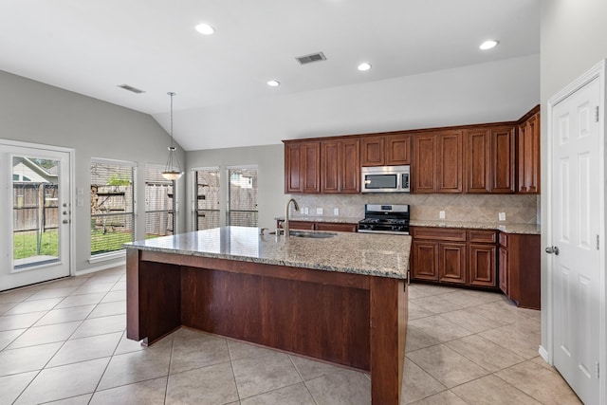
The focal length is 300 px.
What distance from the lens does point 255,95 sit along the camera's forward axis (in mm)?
4832

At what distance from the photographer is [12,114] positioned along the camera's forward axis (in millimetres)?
4074

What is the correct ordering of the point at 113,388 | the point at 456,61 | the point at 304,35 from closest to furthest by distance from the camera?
the point at 113,388, the point at 304,35, the point at 456,61

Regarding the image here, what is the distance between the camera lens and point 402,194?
504cm

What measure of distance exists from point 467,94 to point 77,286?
615cm

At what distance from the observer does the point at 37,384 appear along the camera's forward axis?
2076 millimetres

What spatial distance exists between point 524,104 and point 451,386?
3.85 meters

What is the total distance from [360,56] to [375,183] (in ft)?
6.63

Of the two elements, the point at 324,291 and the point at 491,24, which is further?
the point at 491,24

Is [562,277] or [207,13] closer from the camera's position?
[562,277]

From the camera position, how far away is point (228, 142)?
6.41 m

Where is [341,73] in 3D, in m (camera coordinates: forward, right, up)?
(3.94, 0.51, 1.71)

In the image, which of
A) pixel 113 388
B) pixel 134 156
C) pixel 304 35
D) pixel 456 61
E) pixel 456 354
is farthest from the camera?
pixel 134 156

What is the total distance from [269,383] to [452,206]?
3.94 meters

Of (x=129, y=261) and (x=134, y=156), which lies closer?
(x=129, y=261)

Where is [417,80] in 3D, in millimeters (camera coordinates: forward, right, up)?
(4070, 1566, 1677)

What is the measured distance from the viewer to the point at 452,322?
123 inches

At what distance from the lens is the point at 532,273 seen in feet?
11.4

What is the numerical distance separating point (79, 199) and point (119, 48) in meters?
2.82

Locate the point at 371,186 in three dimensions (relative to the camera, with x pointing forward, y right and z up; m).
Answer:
(4.86, 1.11, 0.26)

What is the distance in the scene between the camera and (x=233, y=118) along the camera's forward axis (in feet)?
18.7

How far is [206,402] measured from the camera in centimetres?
189

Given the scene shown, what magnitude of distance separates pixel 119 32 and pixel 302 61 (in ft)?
6.31
